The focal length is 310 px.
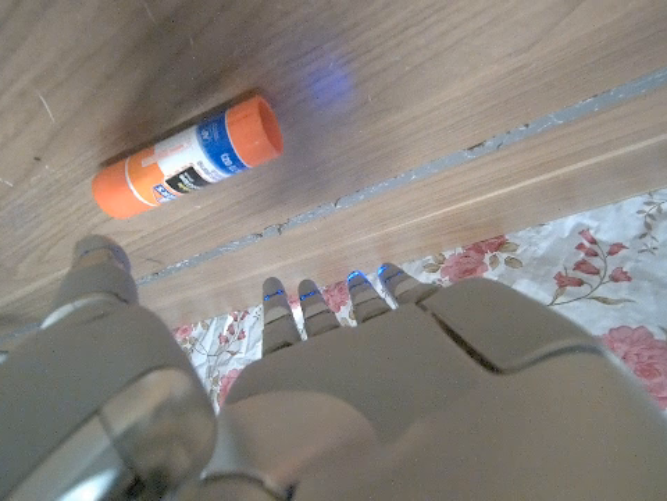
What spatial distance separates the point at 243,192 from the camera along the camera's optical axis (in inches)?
8.85

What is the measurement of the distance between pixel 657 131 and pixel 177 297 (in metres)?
0.535

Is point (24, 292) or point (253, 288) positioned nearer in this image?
point (24, 292)

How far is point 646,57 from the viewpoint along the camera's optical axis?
0.180m

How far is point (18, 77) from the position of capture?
0.386 feet

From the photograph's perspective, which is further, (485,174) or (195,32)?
(485,174)

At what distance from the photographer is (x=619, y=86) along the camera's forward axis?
19.9 cm

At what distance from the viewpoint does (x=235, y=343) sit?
1.980 ft

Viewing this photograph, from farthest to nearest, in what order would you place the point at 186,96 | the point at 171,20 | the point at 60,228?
the point at 60,228
the point at 186,96
the point at 171,20

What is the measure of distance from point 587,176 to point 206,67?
0.350 m

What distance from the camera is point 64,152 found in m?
0.156

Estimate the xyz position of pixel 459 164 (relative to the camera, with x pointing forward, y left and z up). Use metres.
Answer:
(0.247, -0.096, 0.060)

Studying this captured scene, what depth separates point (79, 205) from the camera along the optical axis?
198mm

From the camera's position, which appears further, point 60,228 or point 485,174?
point 485,174

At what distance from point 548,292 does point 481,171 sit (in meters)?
0.225

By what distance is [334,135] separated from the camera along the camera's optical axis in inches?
7.37

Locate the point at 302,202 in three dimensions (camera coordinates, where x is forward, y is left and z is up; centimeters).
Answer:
(25.3, 2.6, 3.6)

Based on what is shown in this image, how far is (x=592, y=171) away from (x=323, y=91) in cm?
29.2

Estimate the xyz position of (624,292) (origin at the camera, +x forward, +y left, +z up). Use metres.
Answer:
(0.374, -0.333, -0.045)

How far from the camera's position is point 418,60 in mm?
151

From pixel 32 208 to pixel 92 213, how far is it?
3.1cm

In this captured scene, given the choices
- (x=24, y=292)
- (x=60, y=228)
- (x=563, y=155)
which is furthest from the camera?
(x=24, y=292)

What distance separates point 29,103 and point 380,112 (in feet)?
0.538
